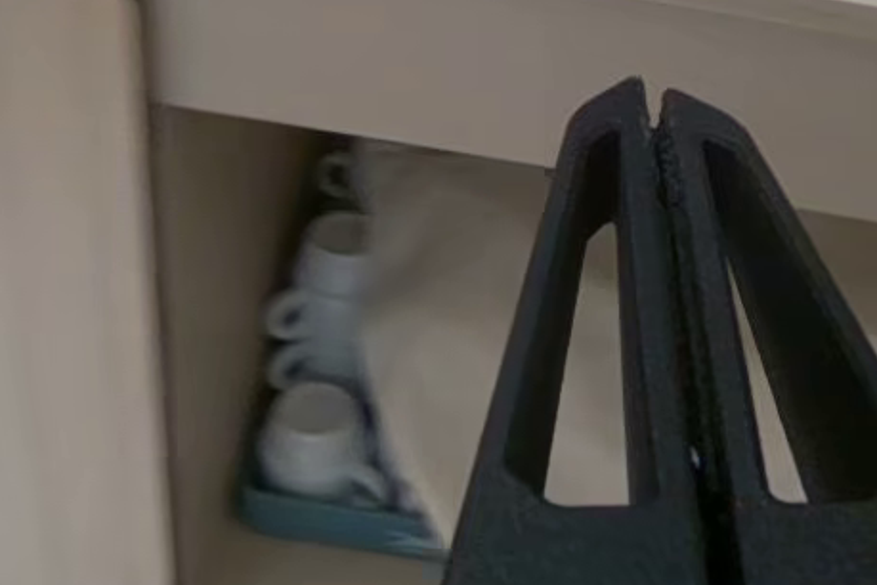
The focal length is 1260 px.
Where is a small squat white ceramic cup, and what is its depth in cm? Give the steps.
Position in the image: (310, 446)
Opposite edges: (321, 498), (331, 384)
Size in pixels = sqrt((331 - 321)^2 + (498 - 384)^2) = 114 px
Physical size ≈ 7.5 cm
Depth = focal length * physical size / size in pixels = 1260 * 7.5 / 114 = 82.9 cm
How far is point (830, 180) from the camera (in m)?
0.55
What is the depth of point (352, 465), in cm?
83.6
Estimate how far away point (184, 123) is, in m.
0.60
